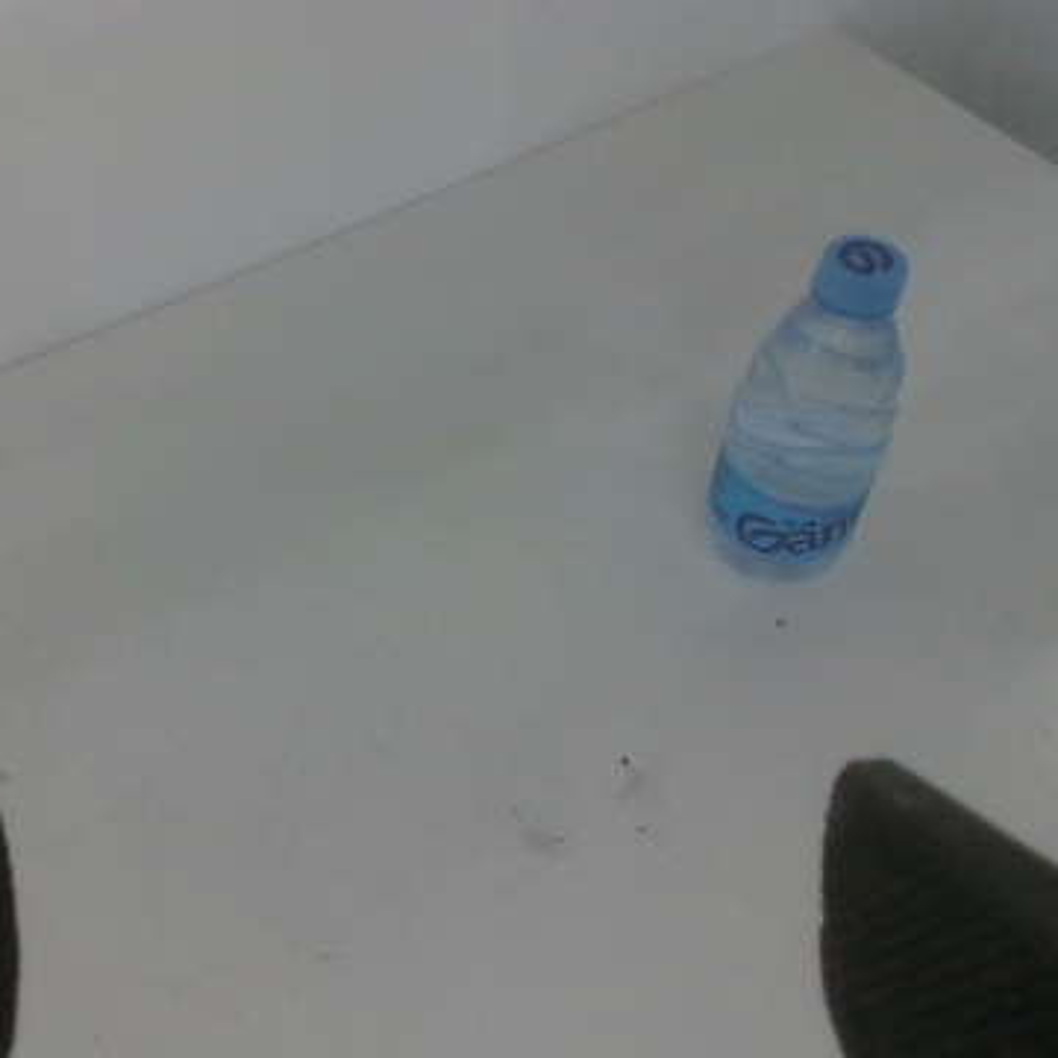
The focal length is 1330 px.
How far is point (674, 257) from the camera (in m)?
0.727
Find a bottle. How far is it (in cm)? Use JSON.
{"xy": [818, 398], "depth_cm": 50.4}
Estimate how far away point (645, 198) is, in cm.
75.7
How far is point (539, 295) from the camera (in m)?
0.711
